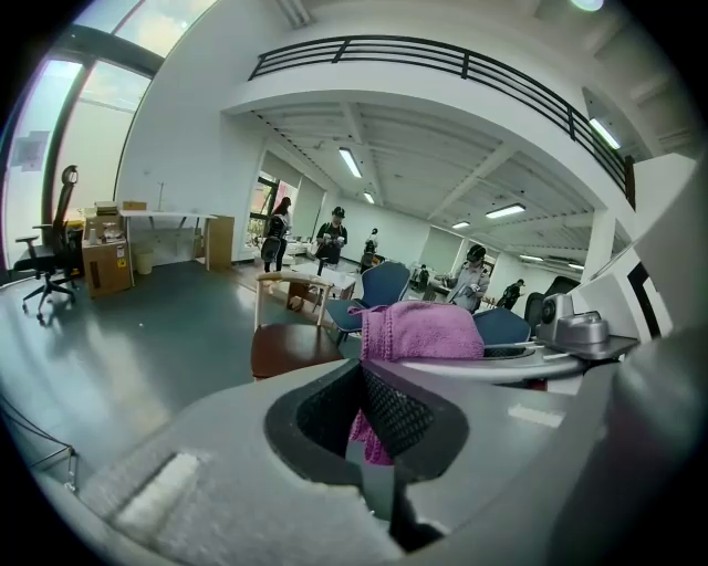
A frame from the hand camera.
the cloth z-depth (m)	0.10
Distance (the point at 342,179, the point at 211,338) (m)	5.27
